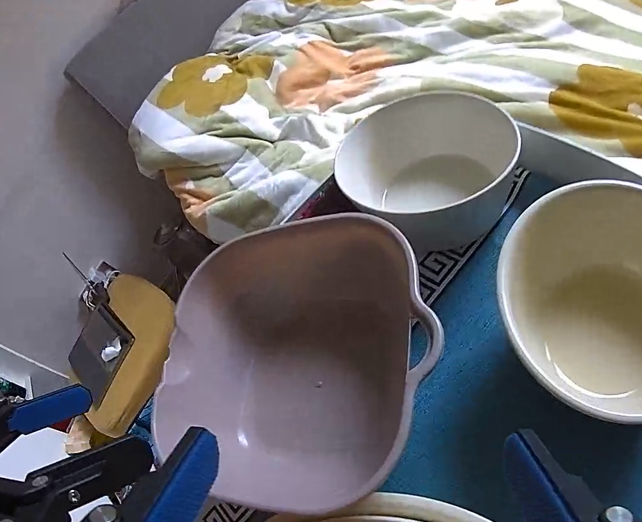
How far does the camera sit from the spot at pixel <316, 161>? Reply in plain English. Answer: Relative to the camera, the spot at pixel <316, 161> sits at a depth of 25.1 in.
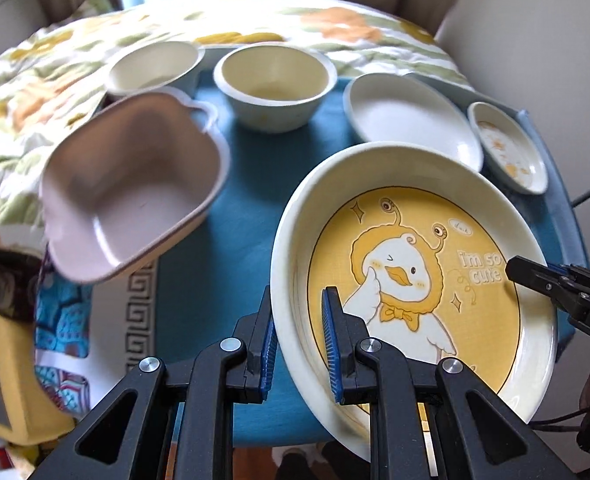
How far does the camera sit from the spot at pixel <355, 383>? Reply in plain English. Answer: Relative to the camera, the spot at pixel <355, 383> sits at a depth of 2.7 in.
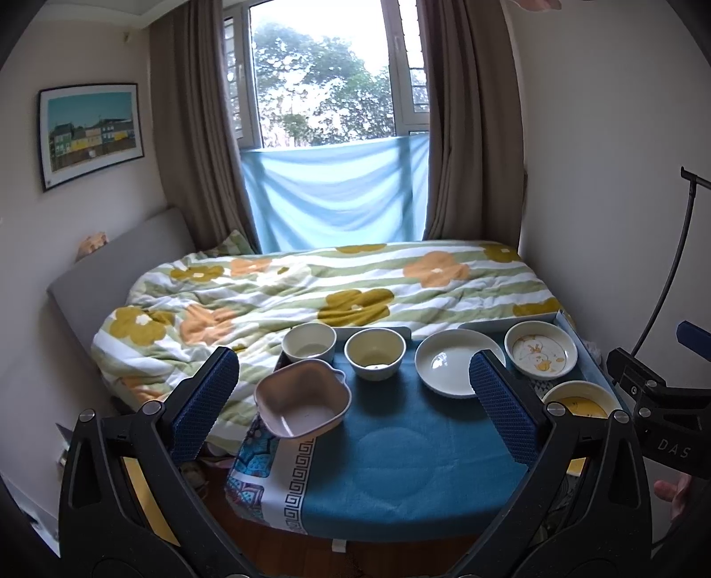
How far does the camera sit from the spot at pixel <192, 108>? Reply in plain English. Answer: Relative to the camera, the spot at pixel <192, 108> sits at a depth of 47.7 in.
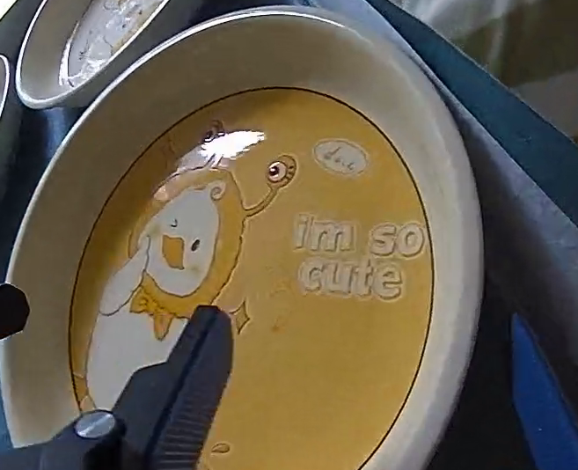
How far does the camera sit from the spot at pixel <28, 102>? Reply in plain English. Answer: Relative to the camera, the spot at pixel <28, 102> sits at a depth of 10.9 in.
